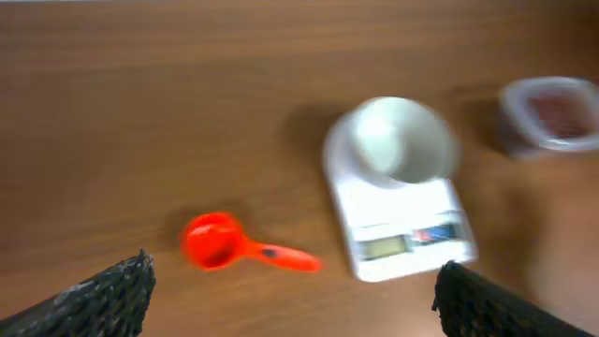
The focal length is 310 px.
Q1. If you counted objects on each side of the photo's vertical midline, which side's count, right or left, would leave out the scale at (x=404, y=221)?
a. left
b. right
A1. a

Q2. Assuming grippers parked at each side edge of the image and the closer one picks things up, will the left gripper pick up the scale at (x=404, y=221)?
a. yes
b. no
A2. b

